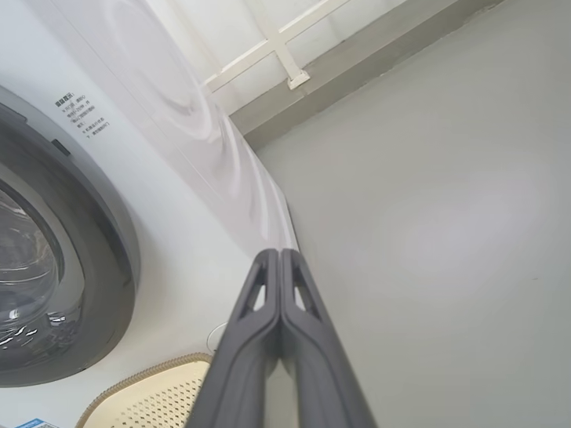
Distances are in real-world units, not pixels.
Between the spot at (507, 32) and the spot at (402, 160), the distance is 0.498 meters.
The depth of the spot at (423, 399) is 0.496 meters.
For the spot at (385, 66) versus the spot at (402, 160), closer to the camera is the spot at (402, 160).
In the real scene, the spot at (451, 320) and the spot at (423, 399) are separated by 0.121 meters, point to point.
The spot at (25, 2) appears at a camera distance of 0.325 meters.
